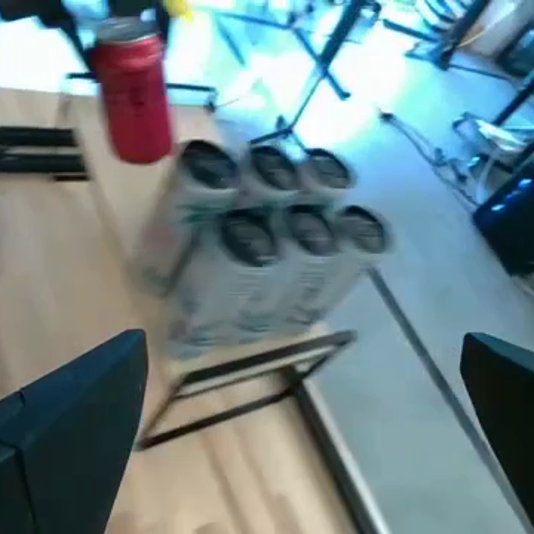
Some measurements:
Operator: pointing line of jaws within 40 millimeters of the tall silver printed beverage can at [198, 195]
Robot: No
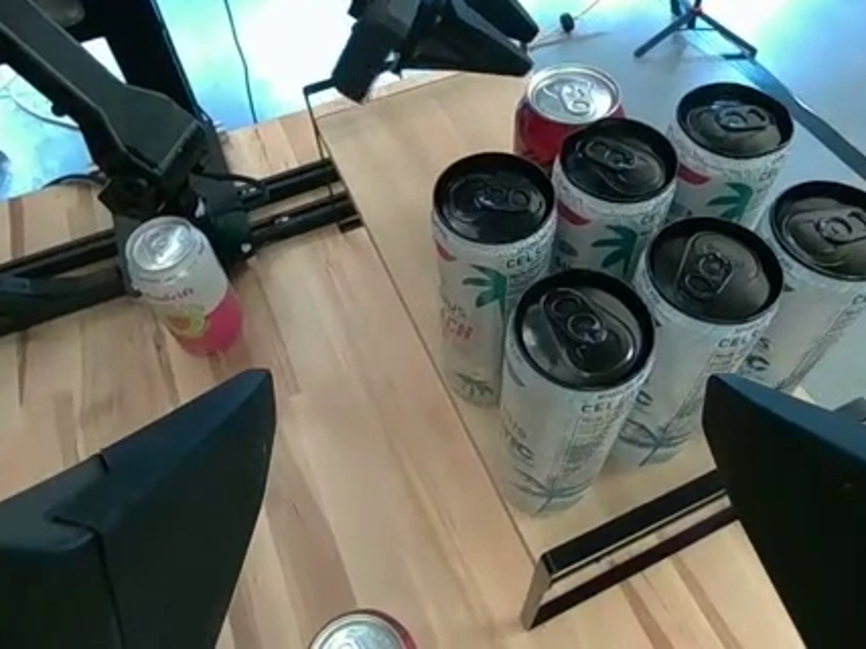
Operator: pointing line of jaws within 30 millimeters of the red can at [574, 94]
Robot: No
